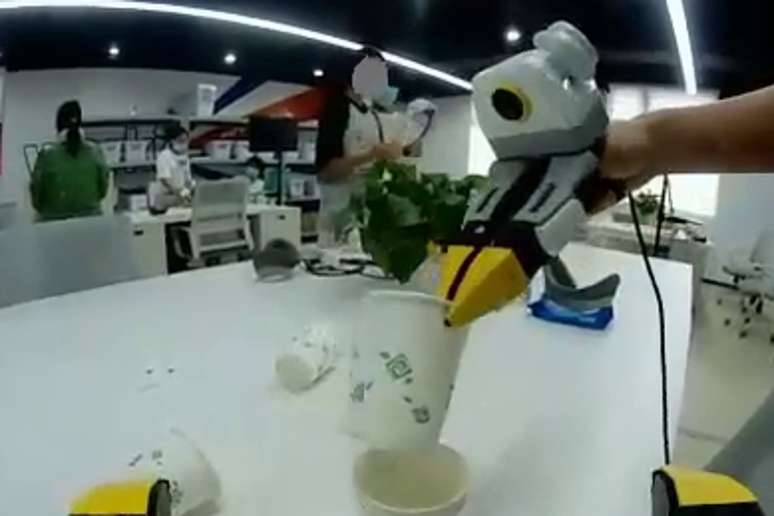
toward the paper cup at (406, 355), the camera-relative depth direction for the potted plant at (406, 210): closer
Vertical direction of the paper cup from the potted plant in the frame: down
